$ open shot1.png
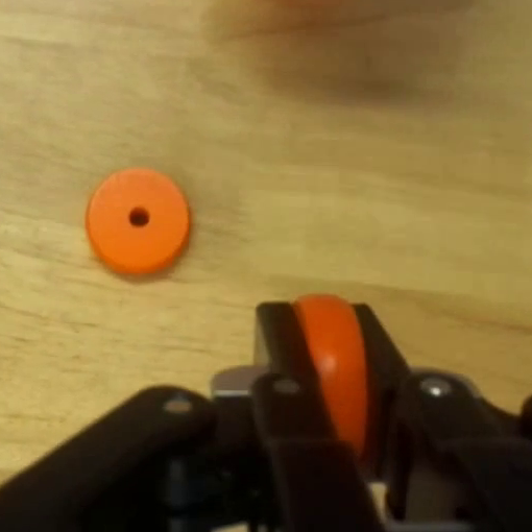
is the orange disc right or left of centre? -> left
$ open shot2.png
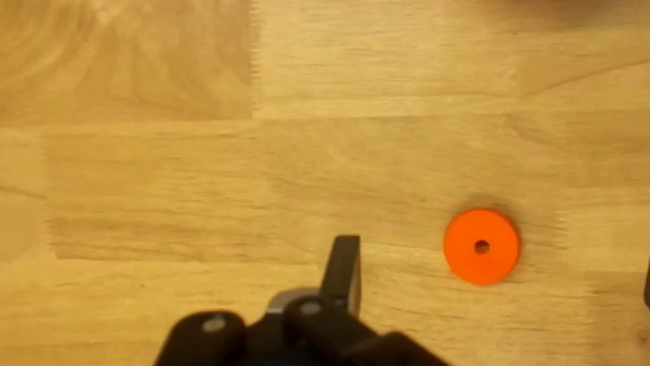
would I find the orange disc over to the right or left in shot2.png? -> right
